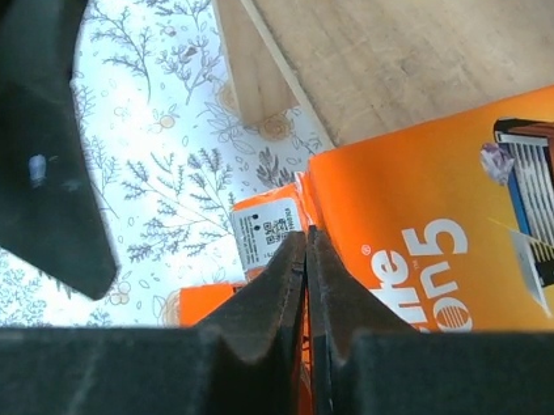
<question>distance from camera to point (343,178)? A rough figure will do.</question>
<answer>15 cm</answer>
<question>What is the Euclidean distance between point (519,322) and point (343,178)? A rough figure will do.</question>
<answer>6 cm</answer>
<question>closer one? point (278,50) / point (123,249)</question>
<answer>point (278,50)</answer>
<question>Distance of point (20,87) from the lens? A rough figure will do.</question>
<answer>18 cm</answer>
